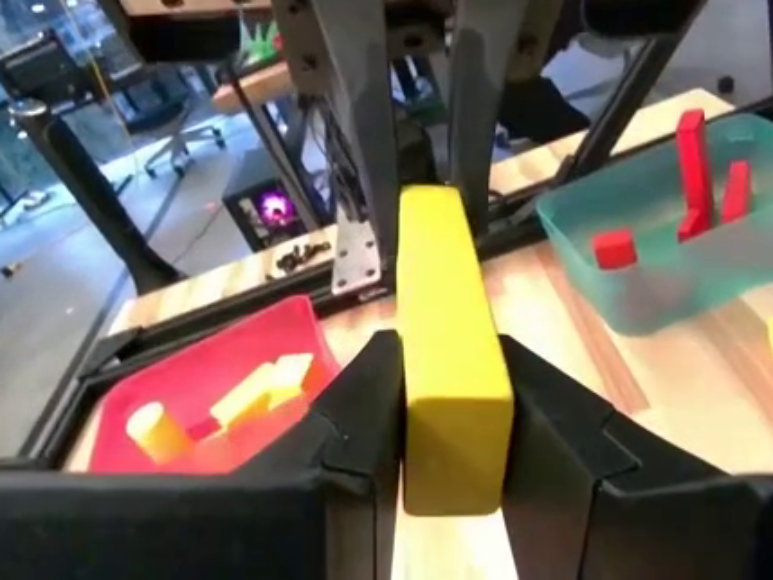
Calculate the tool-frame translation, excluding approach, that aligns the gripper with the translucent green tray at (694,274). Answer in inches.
right 7.3 in, down 3.2 in
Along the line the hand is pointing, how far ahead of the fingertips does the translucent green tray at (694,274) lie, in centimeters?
about 25.6 cm
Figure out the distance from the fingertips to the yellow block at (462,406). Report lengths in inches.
about 1.1 in
